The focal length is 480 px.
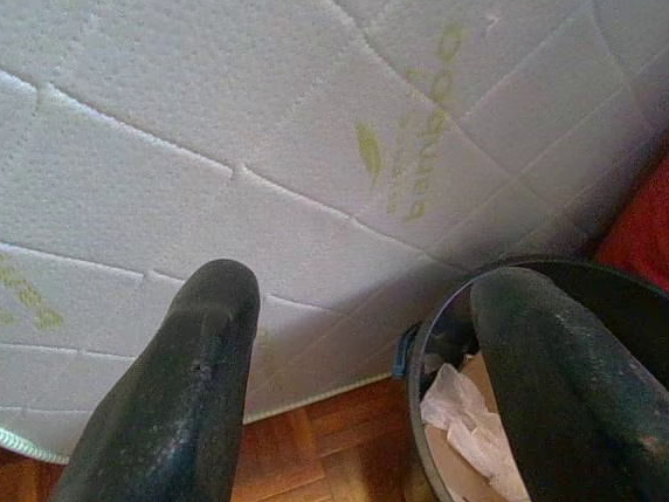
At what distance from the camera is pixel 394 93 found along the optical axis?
28.1cm

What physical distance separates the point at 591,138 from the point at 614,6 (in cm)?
12.1

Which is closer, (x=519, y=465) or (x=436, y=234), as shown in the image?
(x=519, y=465)

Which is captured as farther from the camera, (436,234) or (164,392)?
(436,234)

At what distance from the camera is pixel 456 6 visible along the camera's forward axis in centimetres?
25.1

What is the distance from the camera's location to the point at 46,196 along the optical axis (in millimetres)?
254

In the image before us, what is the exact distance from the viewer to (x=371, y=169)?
32.6 cm

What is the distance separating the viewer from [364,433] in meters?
0.60

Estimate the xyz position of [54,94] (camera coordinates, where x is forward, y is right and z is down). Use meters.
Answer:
(0.215, -0.129, -0.072)

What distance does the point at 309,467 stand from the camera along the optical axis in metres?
0.58

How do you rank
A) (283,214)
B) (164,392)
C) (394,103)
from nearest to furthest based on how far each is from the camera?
(164,392)
(394,103)
(283,214)

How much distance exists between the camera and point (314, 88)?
259 millimetres

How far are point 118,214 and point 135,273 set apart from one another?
0.06 meters

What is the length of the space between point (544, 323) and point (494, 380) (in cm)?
2.4

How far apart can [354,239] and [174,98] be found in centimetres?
18.8

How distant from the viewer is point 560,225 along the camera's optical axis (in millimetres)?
484

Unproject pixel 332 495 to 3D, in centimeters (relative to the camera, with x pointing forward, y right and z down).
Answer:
(56.2, -0.3, 29.7)

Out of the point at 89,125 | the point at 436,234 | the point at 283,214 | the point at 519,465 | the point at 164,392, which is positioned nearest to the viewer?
the point at 164,392

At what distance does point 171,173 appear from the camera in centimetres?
27.0

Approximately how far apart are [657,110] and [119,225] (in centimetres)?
42.5

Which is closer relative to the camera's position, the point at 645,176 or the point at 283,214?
the point at 283,214

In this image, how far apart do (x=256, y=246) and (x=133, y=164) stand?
0.11 m

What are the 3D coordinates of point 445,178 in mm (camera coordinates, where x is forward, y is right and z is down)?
(360, 84, -55)
